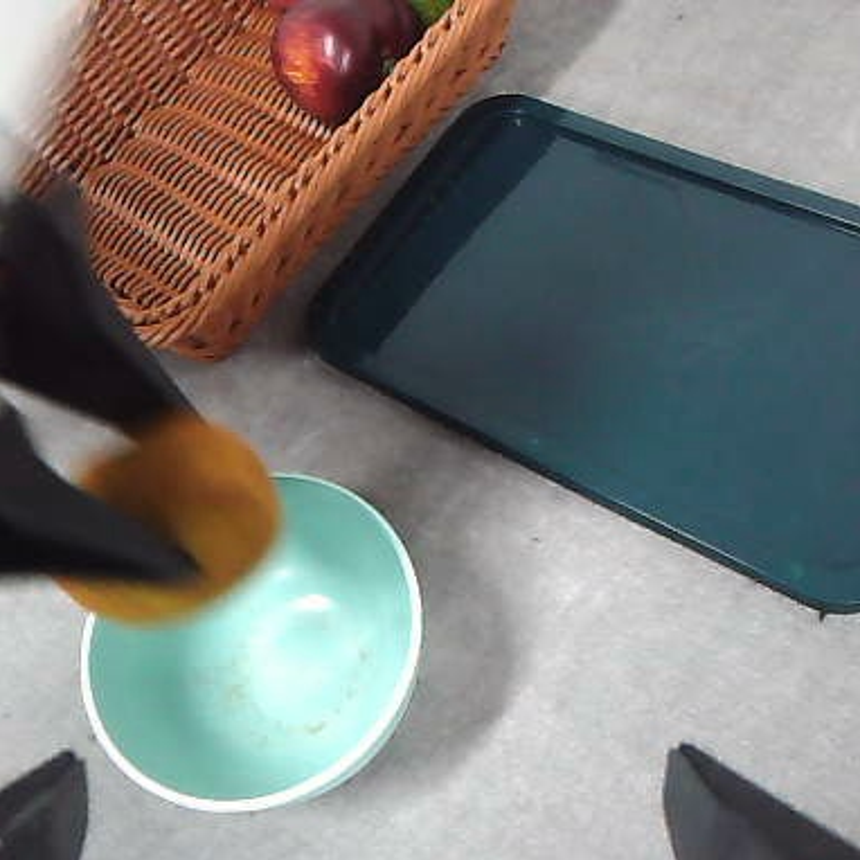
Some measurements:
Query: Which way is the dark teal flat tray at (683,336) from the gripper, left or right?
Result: Right.
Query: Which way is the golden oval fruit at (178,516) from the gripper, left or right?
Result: Left.
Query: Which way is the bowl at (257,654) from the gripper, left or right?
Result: Left.
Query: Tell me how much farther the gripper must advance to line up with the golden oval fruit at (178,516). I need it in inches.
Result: 5.8 in.
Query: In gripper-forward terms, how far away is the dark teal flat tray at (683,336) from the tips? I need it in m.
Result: 0.309 m.
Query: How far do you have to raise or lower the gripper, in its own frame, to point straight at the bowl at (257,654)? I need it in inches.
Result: Down: 4.6 in.
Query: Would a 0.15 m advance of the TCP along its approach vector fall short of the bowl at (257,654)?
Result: Yes.
